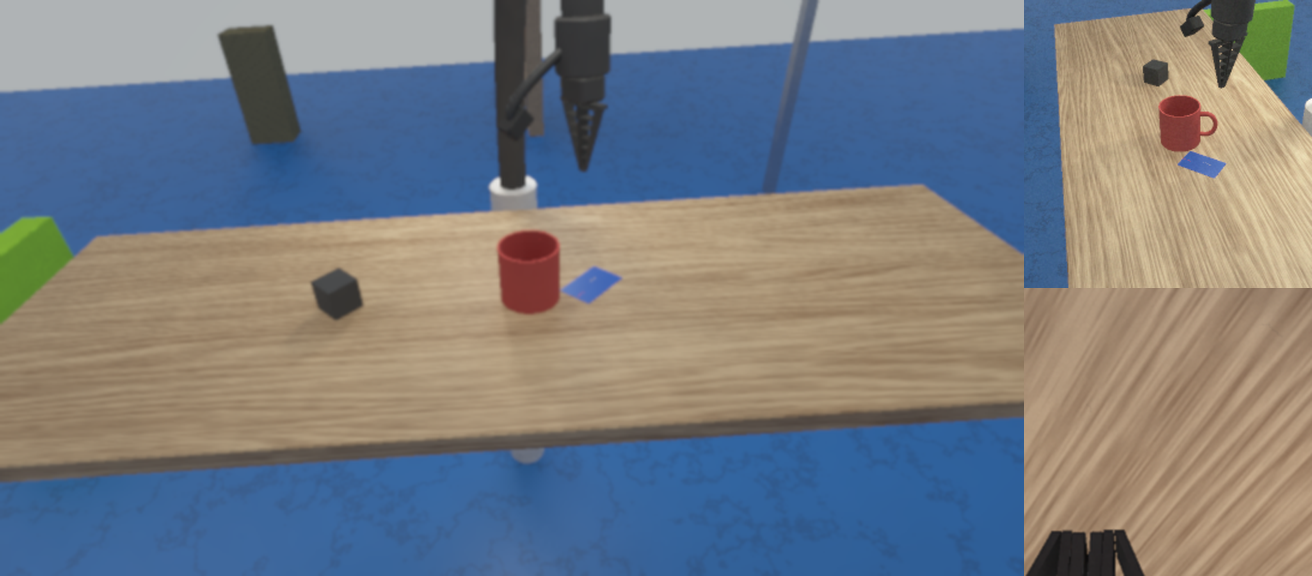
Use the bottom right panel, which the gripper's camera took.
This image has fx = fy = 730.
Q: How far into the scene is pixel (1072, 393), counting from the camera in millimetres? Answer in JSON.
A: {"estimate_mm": 305}
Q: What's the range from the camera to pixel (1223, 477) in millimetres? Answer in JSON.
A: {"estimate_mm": 331}
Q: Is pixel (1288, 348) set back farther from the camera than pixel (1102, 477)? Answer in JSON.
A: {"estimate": false}
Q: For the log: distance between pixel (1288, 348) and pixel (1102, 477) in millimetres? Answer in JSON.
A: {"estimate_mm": 106}
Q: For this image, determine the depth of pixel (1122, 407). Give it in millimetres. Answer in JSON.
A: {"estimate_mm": 309}
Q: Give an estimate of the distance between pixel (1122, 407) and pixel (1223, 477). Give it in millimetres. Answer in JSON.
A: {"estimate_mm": 58}
